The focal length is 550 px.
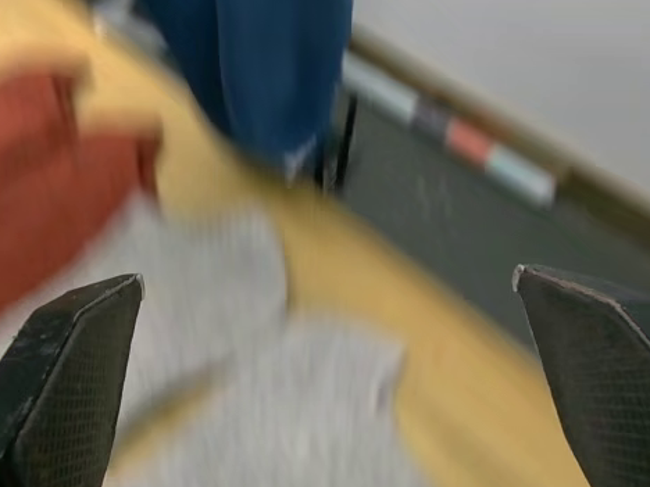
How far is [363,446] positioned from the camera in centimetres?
22.2

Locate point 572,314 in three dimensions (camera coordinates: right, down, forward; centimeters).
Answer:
(3.8, 1.1, 8.7)

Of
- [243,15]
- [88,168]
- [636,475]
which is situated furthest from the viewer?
[88,168]

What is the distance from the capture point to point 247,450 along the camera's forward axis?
0.218 metres

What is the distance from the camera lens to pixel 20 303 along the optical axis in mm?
242

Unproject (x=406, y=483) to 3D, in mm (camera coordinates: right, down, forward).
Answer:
(32, 94, 217)

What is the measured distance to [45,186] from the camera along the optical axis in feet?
0.928

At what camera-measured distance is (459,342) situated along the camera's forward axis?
0.250 m

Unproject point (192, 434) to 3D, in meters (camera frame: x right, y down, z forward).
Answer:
(-0.055, 0.079, 0.221)

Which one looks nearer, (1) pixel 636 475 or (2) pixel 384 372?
(1) pixel 636 475

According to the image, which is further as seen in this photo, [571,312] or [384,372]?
[384,372]

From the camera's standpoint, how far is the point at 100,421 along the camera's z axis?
80 mm

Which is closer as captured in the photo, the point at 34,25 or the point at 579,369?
the point at 579,369

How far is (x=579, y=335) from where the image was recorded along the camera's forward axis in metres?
0.085

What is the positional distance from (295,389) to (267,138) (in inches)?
4.54

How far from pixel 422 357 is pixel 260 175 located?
0.433 feet

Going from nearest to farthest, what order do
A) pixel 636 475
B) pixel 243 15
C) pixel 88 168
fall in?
1. pixel 636 475
2. pixel 243 15
3. pixel 88 168

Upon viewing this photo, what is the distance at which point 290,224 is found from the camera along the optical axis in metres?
0.281

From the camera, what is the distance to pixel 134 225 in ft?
0.876

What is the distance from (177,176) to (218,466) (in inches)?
6.14

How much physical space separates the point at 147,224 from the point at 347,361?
0.393ft

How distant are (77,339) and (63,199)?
235 mm

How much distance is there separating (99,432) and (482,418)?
0.619ft
